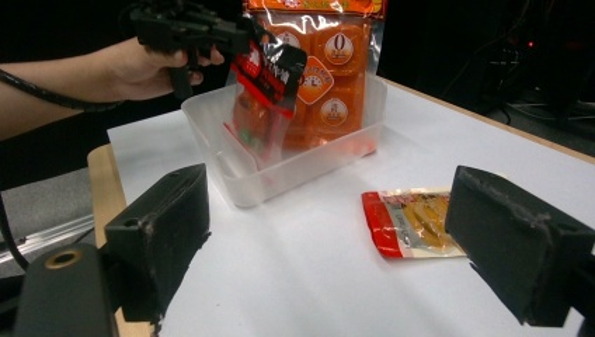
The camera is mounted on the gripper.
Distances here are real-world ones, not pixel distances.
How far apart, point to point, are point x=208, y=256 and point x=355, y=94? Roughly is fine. roughly 0.27 m
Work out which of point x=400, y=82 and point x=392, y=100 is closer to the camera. point x=392, y=100
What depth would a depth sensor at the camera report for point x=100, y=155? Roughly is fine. roughly 0.50 m
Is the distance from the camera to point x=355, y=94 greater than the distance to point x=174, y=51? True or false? true
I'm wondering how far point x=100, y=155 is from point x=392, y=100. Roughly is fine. roughly 0.51 m
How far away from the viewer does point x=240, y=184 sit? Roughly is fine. roughly 0.32 m
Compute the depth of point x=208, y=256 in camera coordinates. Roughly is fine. roughly 0.30 m
